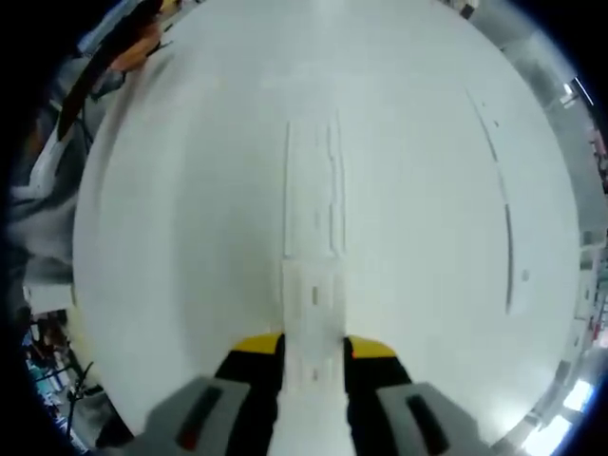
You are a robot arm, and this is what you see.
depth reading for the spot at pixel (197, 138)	130 mm
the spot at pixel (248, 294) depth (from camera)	125 mm
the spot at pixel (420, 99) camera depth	138 mm
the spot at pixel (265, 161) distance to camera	130 mm
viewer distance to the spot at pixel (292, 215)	128 mm
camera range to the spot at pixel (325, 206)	129 mm
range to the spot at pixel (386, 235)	130 mm
